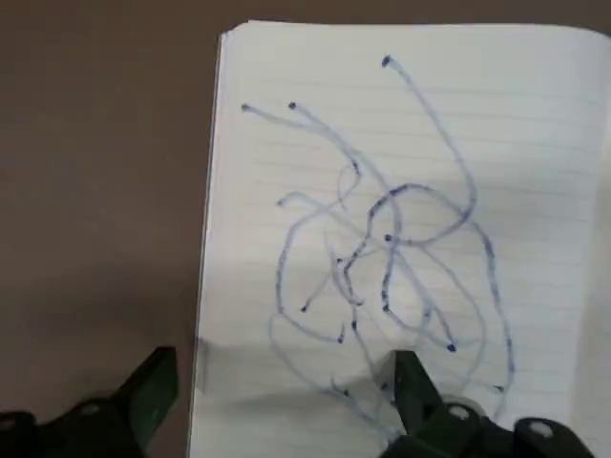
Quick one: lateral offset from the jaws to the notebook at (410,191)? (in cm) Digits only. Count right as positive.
4.7
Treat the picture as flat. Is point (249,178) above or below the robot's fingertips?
above
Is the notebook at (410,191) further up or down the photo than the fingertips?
up
